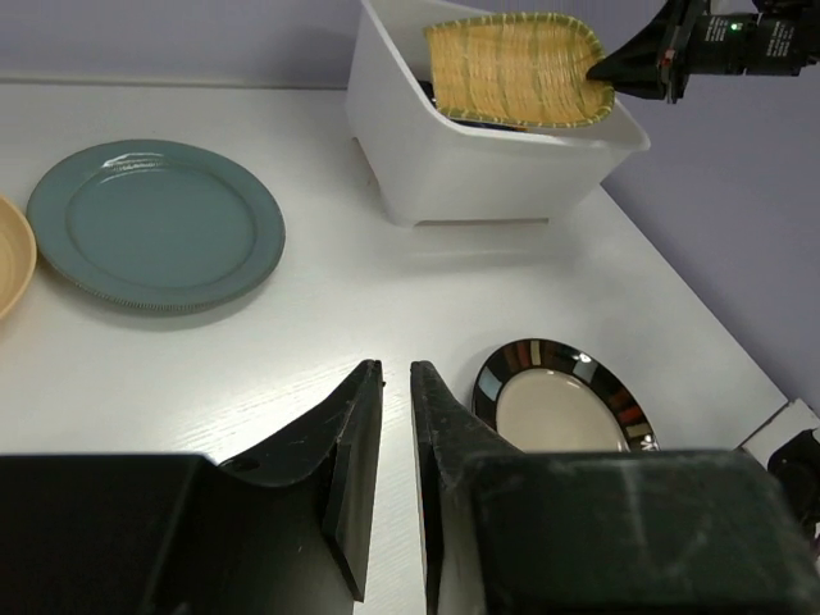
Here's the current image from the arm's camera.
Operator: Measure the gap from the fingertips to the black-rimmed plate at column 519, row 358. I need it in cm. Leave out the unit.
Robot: 40.9
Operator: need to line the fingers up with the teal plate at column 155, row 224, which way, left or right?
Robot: left
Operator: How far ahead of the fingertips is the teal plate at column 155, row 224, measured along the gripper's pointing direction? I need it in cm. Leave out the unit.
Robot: 28.4
